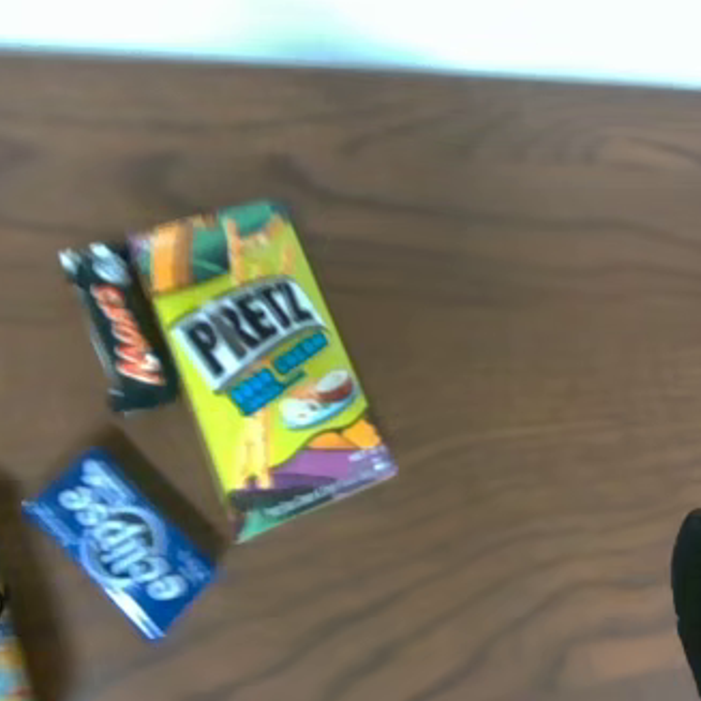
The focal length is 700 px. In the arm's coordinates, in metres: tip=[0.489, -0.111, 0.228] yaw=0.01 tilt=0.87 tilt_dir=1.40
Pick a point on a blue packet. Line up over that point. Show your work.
Blue packet: pixel (127, 545)
Where the gripper would land: (214, 605)
Error right in the image ≈ -0.038 m
Error up in the image ≈ 0.021 m
Image right, in the arm's axes = (cos(yaw), sin(yaw)) = (cos(0.01), sin(0.01)) = (1.000, 0.010)
Image up, in the arm's axes = (-sin(yaw), cos(yaw)) = (-0.010, 1.000)
Move = error right · image right + error up · image up = -0.038 · (1.000, 0.010) + 0.021 · (-0.010, 1.000) = (-0.038, 0.021) m
New position = tip + move = (0.489, -0.111) + (-0.038, 0.021) = (0.451, -0.090) m
Length of the move = √((-0.038)² + 0.021²) = 0.043 m
Lined up to begin with (within 0.02 m)? 0.043 ≥ 0.02, so no
